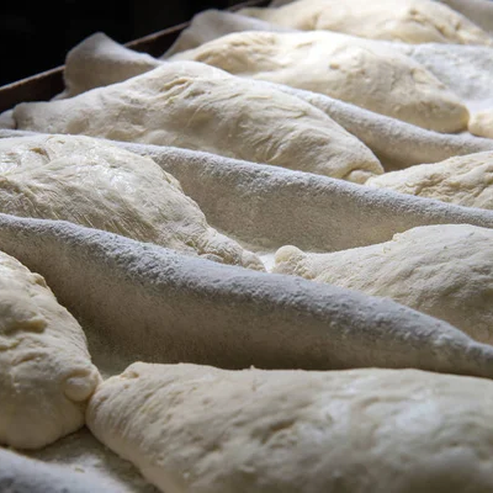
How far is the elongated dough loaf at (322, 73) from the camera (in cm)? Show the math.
Edge pixels: (187, 50), (466, 129)
Actual size ~ 21.6 cm
Size in pixels = sqrt((466 - 187)**2 + (129 - 50)**2) = 290 px
Focal length ~ 970 px
Distance = focal length * actual size / size in pixels = 970 * 21.6 / 290 = 72.2 cm
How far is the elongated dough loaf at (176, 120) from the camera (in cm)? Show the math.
Edge pixels: (13, 110), (382, 168)
Actual size ~ 24.5 cm
Size in pixels = sqrt((382 - 13)**2 + (168 - 110)**2) = 374 px
Distance = focal length * actual size / size in pixels = 970 * 24.5 / 374 = 63.5 cm
